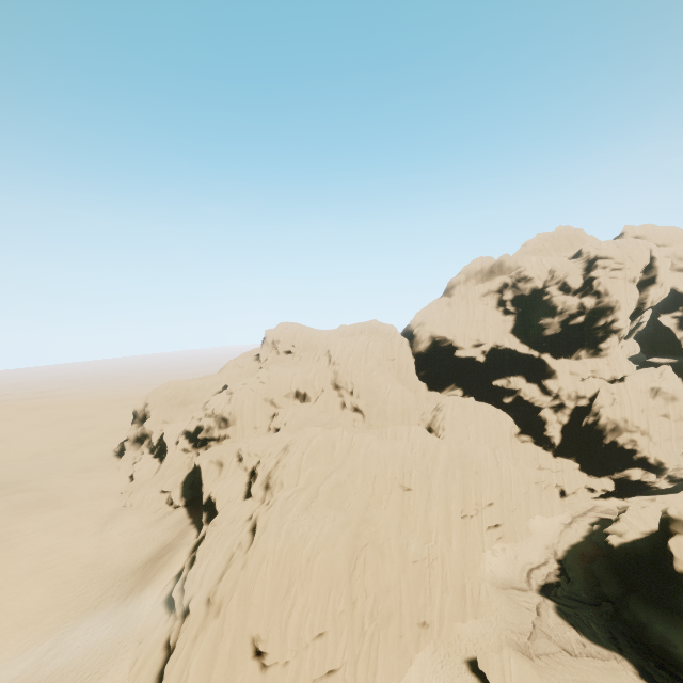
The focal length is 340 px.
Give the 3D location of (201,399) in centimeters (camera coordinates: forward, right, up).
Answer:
(7131, -2930, -1215)

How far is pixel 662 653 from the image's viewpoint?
26781mm

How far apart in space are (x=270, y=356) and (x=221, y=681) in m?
47.6

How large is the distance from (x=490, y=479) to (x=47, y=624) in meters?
46.4

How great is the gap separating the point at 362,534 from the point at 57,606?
2909cm

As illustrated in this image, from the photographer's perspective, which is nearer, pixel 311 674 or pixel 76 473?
pixel 311 674

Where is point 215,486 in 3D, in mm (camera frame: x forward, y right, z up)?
(42062, -15576, -17811)

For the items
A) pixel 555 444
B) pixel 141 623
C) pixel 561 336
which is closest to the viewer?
pixel 141 623

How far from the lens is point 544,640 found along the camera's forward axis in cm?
2914

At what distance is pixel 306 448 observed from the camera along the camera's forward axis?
3584cm

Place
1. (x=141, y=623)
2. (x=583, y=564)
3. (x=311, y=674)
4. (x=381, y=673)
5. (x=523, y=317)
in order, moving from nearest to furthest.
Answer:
(x=311, y=674) < (x=381, y=673) < (x=141, y=623) < (x=583, y=564) < (x=523, y=317)

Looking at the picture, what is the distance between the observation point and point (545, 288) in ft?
198

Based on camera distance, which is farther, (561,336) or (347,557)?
(561,336)

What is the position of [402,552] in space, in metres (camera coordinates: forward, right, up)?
(32.25, 5.79, -19.90)

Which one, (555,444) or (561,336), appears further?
(561,336)

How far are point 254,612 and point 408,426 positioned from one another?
95.4 feet

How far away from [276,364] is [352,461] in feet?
80.6

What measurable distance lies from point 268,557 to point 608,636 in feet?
98.2

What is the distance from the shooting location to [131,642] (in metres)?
27.2

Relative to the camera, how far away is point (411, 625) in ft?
96.2

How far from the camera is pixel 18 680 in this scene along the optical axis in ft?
81.8

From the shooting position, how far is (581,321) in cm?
5375

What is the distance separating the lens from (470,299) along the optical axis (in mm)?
69750
